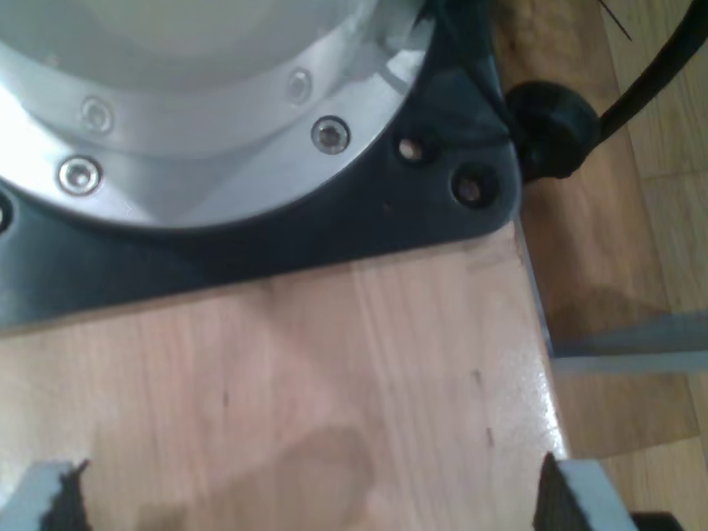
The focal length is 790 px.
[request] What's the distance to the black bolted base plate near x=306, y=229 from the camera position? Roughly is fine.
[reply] 7 in
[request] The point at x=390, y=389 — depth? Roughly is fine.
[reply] 7 in
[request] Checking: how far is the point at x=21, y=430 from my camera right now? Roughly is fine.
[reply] 7 in
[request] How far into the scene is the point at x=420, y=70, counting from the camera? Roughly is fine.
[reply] 7 in
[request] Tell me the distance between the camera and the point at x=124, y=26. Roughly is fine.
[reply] 3 in
